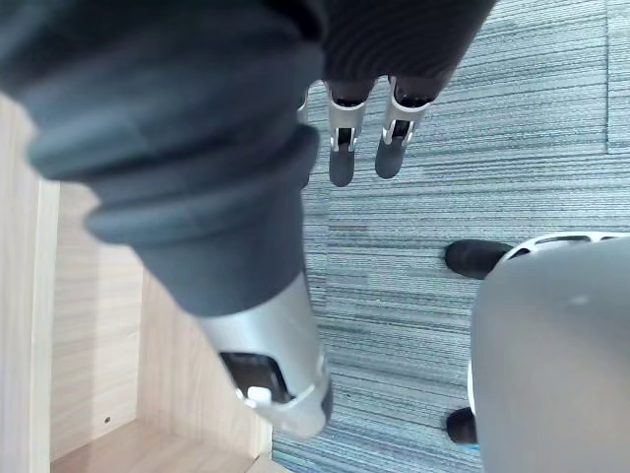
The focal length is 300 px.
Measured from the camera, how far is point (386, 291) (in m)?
0.605

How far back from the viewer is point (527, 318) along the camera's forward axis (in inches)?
6.44

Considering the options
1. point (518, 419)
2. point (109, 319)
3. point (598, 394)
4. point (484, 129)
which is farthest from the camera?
point (109, 319)

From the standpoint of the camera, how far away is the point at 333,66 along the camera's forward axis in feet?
0.226

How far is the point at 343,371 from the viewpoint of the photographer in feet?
2.084

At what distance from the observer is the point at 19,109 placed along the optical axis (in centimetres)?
29.8

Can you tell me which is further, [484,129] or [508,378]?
[484,129]

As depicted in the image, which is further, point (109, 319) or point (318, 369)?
point (109, 319)

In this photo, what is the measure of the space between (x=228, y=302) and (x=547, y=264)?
0.202 meters

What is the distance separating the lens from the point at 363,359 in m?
0.619

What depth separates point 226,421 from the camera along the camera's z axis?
0.657 meters

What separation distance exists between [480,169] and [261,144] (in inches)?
23.86

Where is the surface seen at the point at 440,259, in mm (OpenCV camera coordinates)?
(257, 22, 568)

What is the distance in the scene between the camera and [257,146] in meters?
0.051

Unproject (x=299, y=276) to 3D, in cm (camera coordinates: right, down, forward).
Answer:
(-0.1, 0.7, 6.9)

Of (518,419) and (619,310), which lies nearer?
(619,310)

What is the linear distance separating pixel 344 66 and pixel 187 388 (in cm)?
78.4

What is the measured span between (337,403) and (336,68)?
2.237ft

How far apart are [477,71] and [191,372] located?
86.2 cm

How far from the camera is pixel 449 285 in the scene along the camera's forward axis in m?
0.560

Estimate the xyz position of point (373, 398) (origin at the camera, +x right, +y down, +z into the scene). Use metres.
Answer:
(0.139, 0.306, 0.609)

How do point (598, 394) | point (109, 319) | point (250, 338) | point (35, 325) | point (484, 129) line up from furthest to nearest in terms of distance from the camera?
point (109, 319) → point (484, 129) → point (35, 325) → point (598, 394) → point (250, 338)

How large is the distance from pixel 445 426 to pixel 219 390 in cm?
46.7
